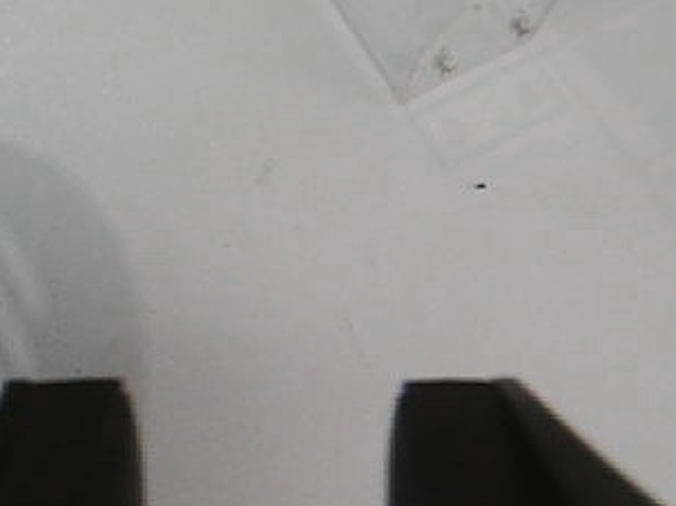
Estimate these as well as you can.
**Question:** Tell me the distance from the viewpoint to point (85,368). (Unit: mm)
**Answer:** 330 millimeters

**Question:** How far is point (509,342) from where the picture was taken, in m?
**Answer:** 0.351 meters

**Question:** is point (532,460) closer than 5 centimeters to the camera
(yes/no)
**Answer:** no

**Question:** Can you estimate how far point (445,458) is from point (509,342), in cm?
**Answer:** 24.9 centimeters

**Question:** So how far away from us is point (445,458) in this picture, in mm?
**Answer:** 105 millimeters

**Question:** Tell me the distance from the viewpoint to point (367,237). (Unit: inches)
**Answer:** 14.0 inches

